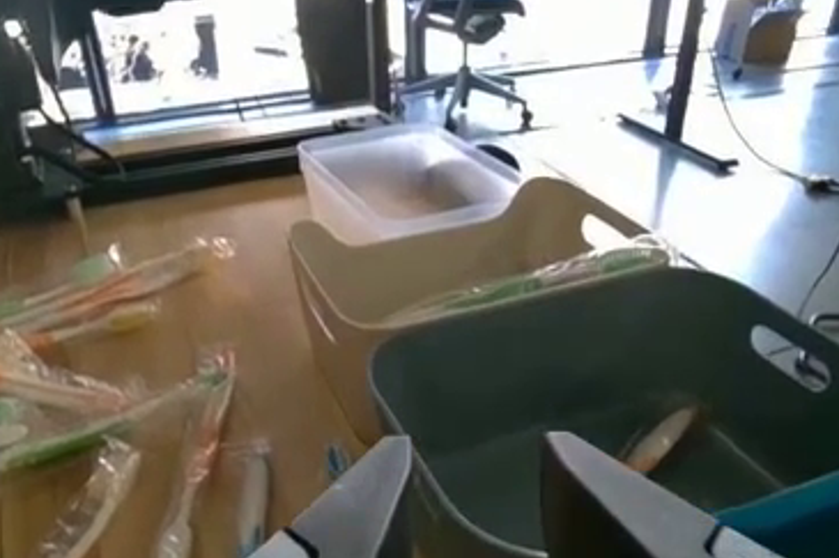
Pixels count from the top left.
From the camera's view, the hand is located, with respect to the grey bin at (x=594, y=357), on the left.
With the blue bin at (x=833, y=524) as reference, camera depth of the beige bin at (x=364, y=283): farther.
To come in line with the gripper, the beige bin at (x=364, y=283) has to travel across the image to the right.
